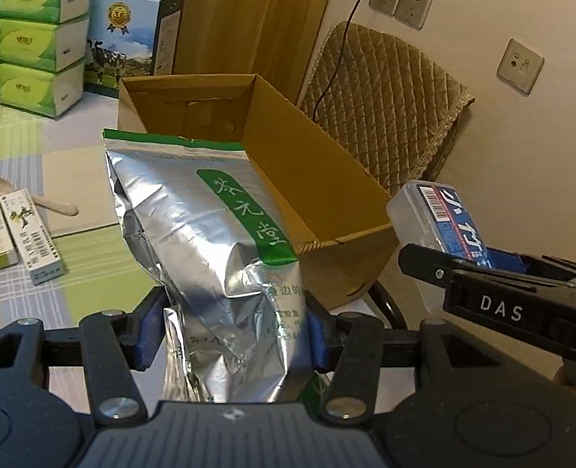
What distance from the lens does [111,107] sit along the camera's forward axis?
0.611 meters

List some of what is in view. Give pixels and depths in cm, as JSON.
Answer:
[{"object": "floss box", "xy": [438, 220], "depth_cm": 22.6}, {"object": "green label", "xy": [249, 217], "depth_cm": 14.4}, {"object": "wooden spoon", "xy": [62, 207], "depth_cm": 41.6}]

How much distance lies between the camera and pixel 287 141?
527 mm

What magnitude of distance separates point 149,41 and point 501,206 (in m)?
0.762

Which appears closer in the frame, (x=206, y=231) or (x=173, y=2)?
(x=206, y=231)

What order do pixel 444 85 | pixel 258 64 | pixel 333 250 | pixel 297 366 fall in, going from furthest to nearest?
pixel 258 64, pixel 444 85, pixel 333 250, pixel 297 366

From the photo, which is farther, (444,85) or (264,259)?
(444,85)

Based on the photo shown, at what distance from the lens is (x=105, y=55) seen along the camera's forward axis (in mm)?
575

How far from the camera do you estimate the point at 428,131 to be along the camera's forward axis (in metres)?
0.756

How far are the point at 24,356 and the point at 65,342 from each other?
0.70 inches

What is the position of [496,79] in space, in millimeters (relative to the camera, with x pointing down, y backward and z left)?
(-302, -672, -441)

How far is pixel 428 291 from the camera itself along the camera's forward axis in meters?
0.212

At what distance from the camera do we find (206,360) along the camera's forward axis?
0.125 m

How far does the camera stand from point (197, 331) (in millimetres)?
127

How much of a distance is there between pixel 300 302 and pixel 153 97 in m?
0.443

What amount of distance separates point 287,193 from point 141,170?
41.5 cm

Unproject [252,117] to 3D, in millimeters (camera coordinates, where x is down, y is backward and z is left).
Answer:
(-181, -582, 53)

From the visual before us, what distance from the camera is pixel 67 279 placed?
0.358 meters
